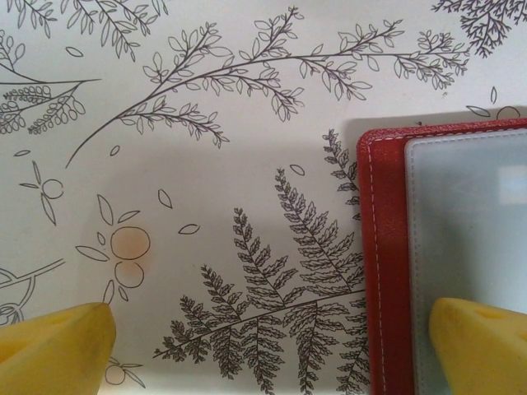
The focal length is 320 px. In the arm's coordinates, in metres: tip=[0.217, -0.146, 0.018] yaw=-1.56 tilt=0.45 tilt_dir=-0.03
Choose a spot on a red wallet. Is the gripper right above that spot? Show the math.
Red wallet: pixel (381, 147)
Where the gripper would land: (271, 305)
Error right in the picture ≈ 0.033 m
Error up in the picture ≈ 0.049 m
Picture right, in the arm's axes = (cos(yaw), sin(yaw)) = (cos(-1.56), sin(-1.56)) = (0.011, -1.000)
Picture up, in the arm's axes = (-sin(yaw), cos(yaw)) = (1.000, 0.011)
Move = error right · picture right + error up · picture up = 0.033 · (0.011, -1.000) + 0.049 · (1.000, 0.011) = (0.049, -0.032) m
Target = tip + move = (0.217, -0.146) + (0.049, -0.032) = (0.266, -0.178) m
Distance to move = √(0.049² + (-0.032)²) = 0.059 m
Lined up (within 0.02 m)? 0.059 ≥ 0.02, so no
